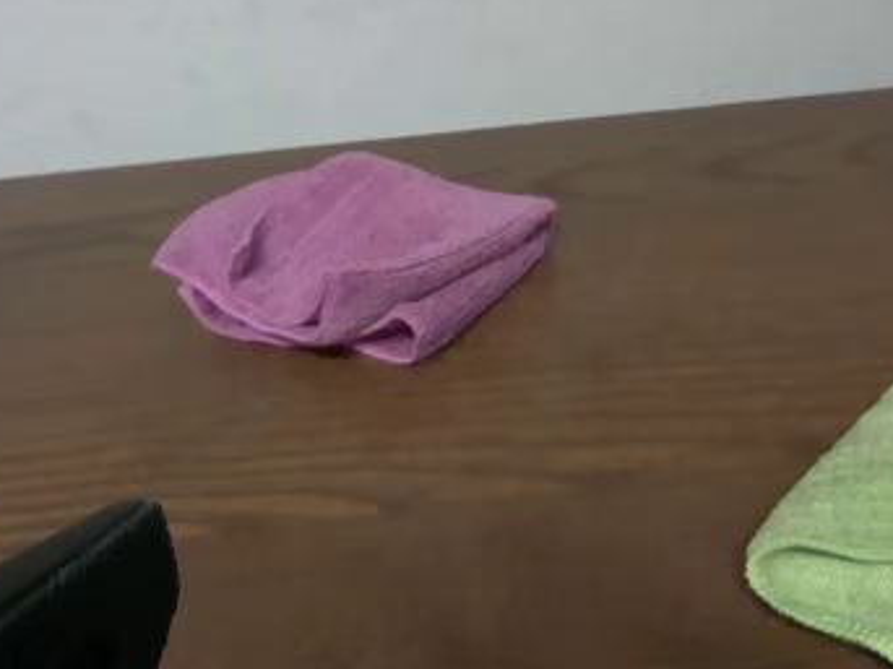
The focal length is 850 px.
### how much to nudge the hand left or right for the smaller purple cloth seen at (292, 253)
13.5 cm left

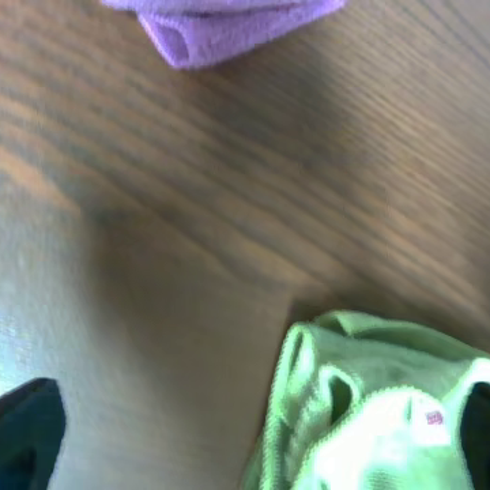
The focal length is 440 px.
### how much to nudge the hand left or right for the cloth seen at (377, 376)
5.3 cm right

